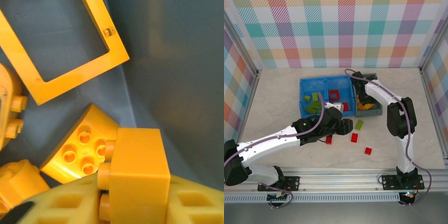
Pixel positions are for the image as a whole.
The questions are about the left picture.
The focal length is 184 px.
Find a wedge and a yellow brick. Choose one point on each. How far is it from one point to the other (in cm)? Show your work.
Wedge: at (80, 149), depth: about 12.9 cm
Yellow brick: at (138, 168), depth: about 6.3 cm
Gap across the image: about 3.8 cm
Depth gap = 12.9 - 6.3 = 6.6 cm
Distance = sqrt(gap across the image^2 + depth gap^2) = sqrt(3.8^2 + 6.6^2) = 7.6 cm
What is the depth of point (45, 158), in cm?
13.7
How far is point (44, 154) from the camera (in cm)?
13.7
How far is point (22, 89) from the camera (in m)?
0.118
